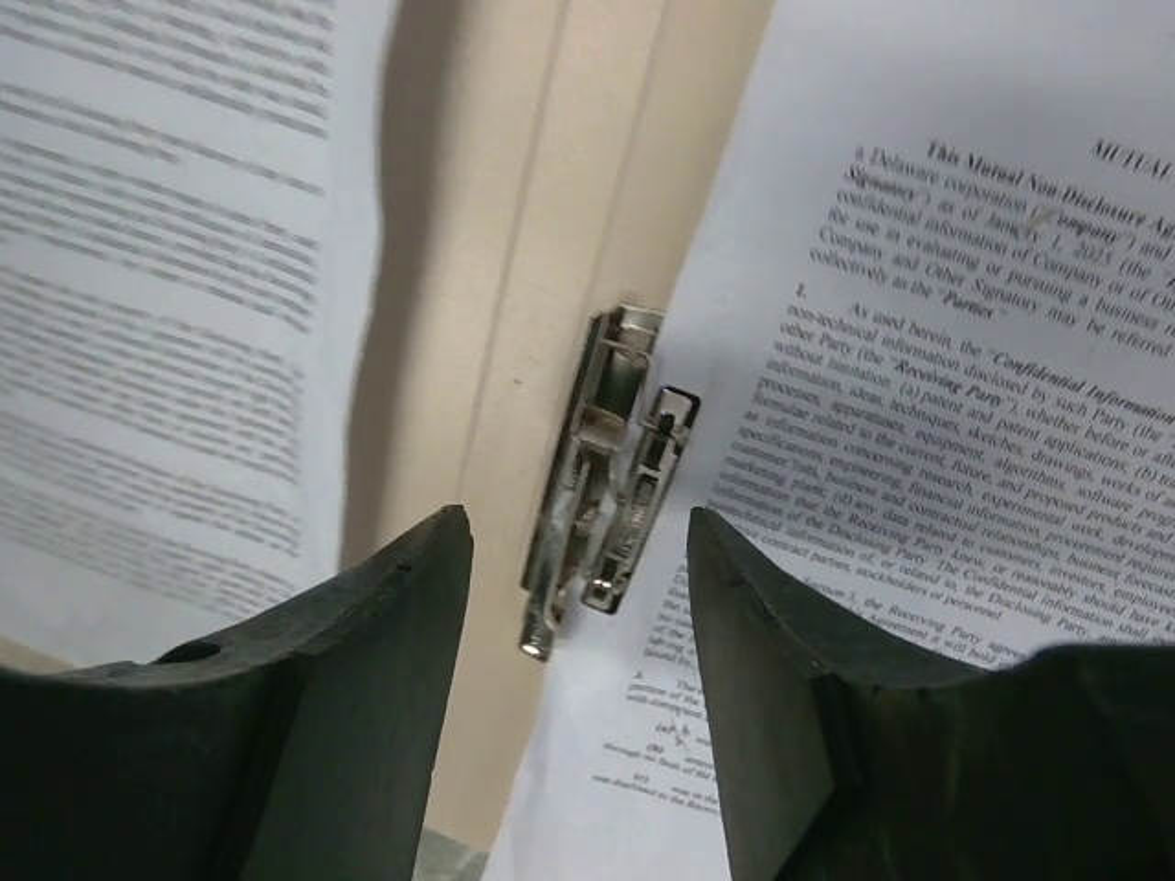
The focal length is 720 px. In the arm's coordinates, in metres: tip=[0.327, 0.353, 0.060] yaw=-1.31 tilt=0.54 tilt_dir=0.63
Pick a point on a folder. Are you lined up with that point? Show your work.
Folder: pixel (535, 221)
Going straight down, the gripper lands at: (613, 458)
Error right in the image ≈ -0.019 m
Error up in the image ≈ 0.058 m
Image right, in the arm's axes = (cos(yaw), sin(yaw)) = (cos(-1.31), sin(-1.31)) = (0.258, -0.966)
Image up, in the arm's axes = (-sin(yaw), cos(yaw)) = (0.966, 0.258)
Move = error right × image right + error up × image up = -0.019 × (0.258, -0.966) + 0.058 × (0.966, 0.258) = (0.051, 0.033) m
Goal = tip + move = (0.327, 0.353) + (0.051, 0.033) = (0.378, 0.386) m
Length of the move = √(0.051² + 0.033²) = 0.061 m
Lined up (within 0.02 m)? 0.061 ≥ 0.02, so no
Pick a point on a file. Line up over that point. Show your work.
File: pixel (918, 406)
Going straight down, the gripper lands at: (613, 458)
Error right in the image ≈ 0.071 m
Error up in the image ≈ 0.017 m
Image right, in the arm's axes = (cos(yaw), sin(yaw)) = (cos(-1.31), sin(-1.31)) = (0.258, -0.966)
Image up, in the arm's axes = (-sin(yaw), cos(yaw)) = (0.966, 0.258)
Move = error right × image right + error up × image up = 0.071 × (0.258, -0.966) + 0.017 × (0.966, 0.258) = (0.035, -0.064) m
Goal = tip + move = (0.327, 0.353) + (0.035, -0.064) = (0.362, 0.289) m
Length of the move = √(0.035² + (-0.064)²) = 0.073 m
Already lined up (within 0.02 m)? 0.073 ≥ 0.02, so no
